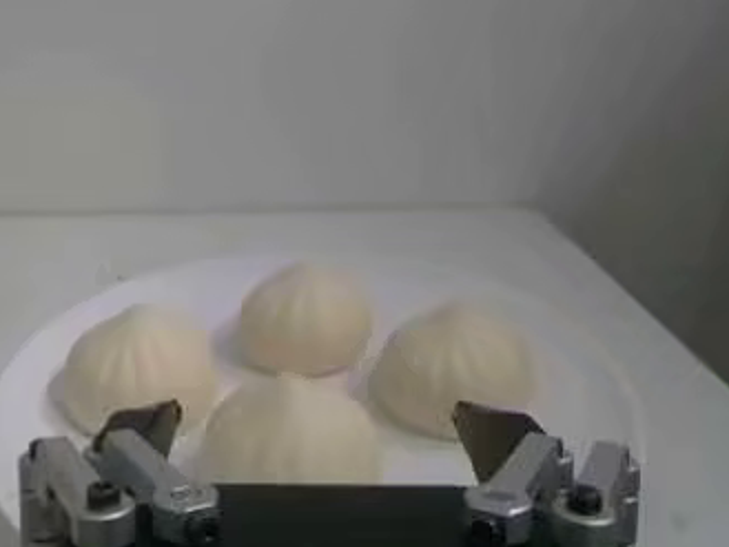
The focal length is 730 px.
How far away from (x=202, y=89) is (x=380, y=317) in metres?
0.287

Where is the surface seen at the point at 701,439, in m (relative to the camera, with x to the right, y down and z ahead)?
(0.166, 0.082, 0.385)

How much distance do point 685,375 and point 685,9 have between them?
0.365m

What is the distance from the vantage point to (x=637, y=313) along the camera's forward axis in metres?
0.511

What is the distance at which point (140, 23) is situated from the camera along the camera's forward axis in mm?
591

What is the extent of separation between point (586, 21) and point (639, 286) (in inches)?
10.77

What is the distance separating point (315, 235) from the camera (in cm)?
62.3

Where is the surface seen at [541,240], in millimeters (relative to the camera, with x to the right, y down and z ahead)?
(146, -29, 628)

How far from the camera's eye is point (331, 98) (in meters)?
0.639

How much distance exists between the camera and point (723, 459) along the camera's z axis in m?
0.371

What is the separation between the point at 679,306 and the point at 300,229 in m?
0.407

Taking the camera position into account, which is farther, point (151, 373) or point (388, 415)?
point (388, 415)

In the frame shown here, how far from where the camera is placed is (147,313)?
36.6 cm

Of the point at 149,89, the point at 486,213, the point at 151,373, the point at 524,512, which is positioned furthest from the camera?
the point at 486,213

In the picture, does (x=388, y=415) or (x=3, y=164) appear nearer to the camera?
(x=388, y=415)

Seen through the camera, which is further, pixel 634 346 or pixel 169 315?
pixel 634 346

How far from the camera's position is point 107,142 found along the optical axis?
0.629 meters

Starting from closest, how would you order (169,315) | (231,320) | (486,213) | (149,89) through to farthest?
(169,315) < (231,320) < (149,89) < (486,213)

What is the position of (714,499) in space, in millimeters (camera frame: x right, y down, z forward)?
(155, 101, 346)

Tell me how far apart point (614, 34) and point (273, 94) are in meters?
0.301

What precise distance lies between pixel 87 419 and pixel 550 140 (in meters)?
0.497

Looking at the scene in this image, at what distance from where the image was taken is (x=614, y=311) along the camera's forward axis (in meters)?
0.515

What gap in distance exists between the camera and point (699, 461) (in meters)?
0.370
